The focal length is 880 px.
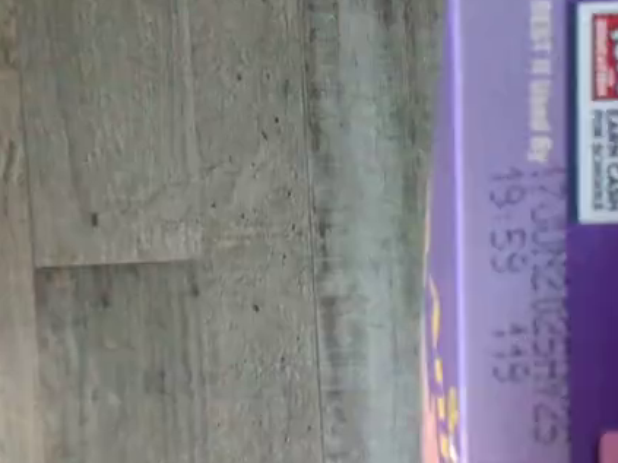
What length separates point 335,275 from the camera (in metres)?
0.460

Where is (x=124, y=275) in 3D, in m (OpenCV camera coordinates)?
(-0.094, 0.023, 0.461)

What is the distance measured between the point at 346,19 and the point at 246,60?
0.056 m

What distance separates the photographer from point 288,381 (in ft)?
1.506

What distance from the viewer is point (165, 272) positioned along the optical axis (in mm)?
461

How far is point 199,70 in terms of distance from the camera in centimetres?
46.3

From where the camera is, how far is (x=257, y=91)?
0.462 metres

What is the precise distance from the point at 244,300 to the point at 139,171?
0.277 ft

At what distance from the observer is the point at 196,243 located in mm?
461

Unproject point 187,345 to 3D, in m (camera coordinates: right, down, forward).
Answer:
(-0.063, 0.059, 0.460)

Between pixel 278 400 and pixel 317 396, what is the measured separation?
0.021 metres

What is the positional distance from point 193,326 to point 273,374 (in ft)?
0.159

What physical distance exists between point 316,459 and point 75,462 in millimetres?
124

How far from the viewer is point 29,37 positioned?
0.465 meters

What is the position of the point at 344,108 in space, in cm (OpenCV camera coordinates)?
(1.8, -6.4, 46.2)

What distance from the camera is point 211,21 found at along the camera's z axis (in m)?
0.463

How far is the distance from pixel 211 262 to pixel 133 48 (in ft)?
0.375

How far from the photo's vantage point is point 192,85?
463mm
